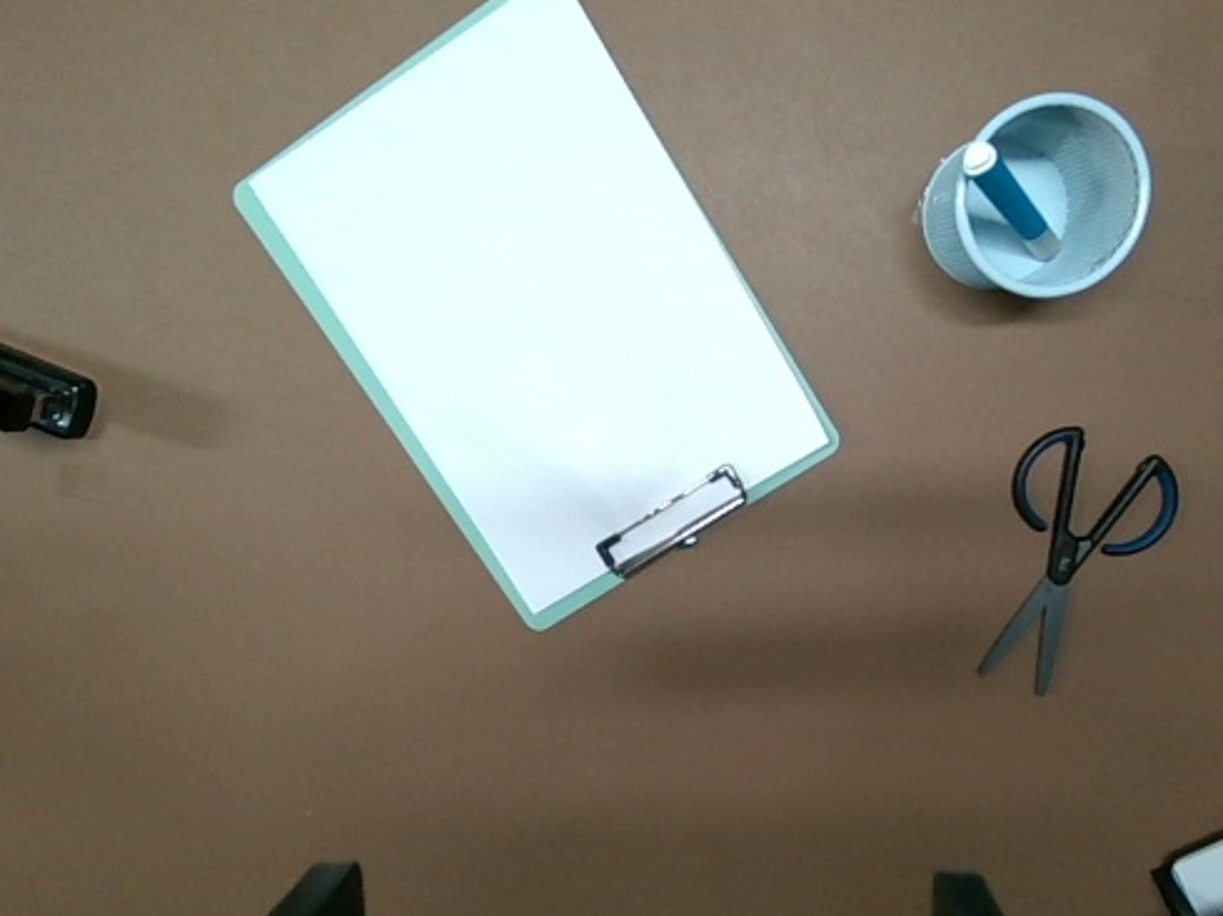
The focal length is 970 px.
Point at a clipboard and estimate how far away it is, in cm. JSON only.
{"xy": [490, 228], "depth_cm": 54.4}
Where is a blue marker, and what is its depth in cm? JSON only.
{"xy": [982, 165], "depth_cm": 42.4}
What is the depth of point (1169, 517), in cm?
56.8
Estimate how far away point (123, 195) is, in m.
0.547
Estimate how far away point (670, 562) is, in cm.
58.6
